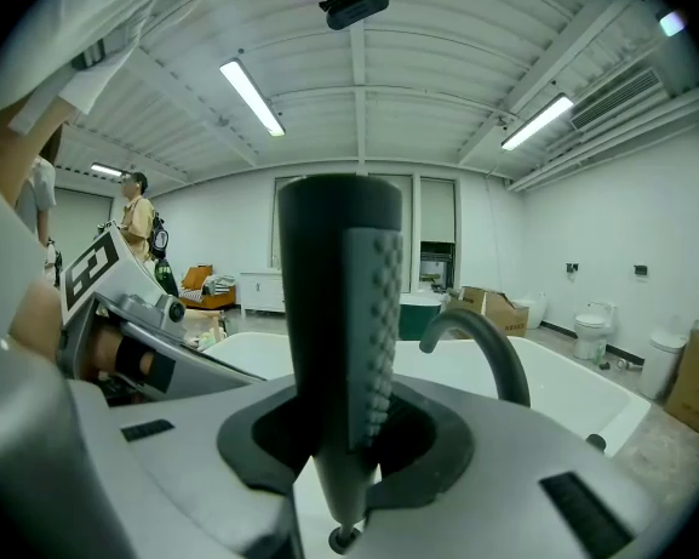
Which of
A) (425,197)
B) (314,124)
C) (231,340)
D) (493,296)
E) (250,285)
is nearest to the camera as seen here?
(231,340)

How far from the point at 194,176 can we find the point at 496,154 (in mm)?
5935

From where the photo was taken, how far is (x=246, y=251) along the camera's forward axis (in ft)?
10.69

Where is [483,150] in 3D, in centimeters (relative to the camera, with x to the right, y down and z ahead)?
(224.0, -212.5, 223.9)

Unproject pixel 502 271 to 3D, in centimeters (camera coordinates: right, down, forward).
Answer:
(288.8, -15.3, 286.8)

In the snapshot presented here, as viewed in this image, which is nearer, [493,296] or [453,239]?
[493,296]

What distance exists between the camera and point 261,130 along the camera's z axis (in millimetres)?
2135

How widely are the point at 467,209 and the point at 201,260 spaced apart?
5.44 meters

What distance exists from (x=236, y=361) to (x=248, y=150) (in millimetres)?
3372

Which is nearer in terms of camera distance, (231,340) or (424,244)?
(231,340)

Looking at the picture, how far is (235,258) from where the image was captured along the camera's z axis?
10.752 feet

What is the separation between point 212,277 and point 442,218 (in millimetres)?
4271

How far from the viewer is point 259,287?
276.8 centimetres

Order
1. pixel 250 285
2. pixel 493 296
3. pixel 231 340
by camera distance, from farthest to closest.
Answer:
pixel 250 285, pixel 493 296, pixel 231 340

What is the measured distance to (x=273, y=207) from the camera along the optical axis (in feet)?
10.57

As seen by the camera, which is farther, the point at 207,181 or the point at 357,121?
the point at 207,181

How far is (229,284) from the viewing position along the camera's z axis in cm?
302.6

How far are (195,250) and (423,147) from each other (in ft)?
16.34

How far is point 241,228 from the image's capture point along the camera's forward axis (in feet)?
10.57

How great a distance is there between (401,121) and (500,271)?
3.07 metres

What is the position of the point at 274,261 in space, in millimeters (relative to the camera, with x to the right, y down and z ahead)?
(-1426, -344, 3300)

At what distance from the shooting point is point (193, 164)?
2594mm

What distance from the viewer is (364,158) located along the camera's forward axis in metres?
2.79
